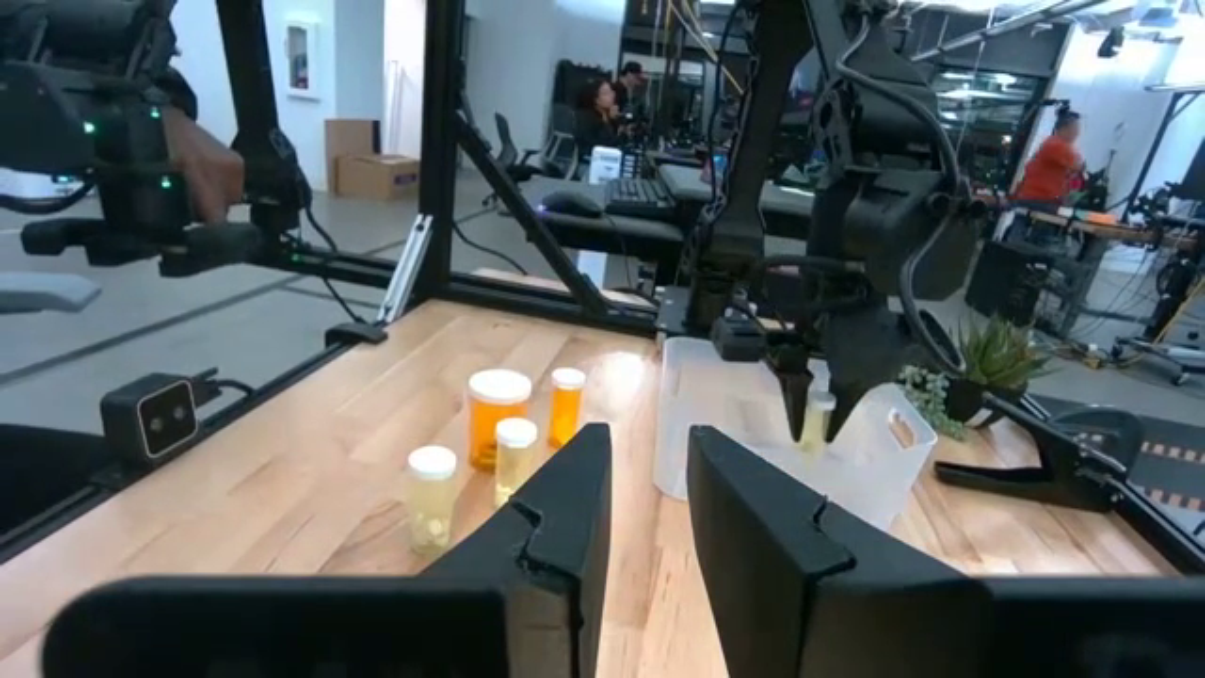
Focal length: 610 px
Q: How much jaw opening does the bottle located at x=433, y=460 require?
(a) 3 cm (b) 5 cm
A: (a) 3 cm
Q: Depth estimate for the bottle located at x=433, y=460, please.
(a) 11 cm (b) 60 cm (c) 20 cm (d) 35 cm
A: (d) 35 cm
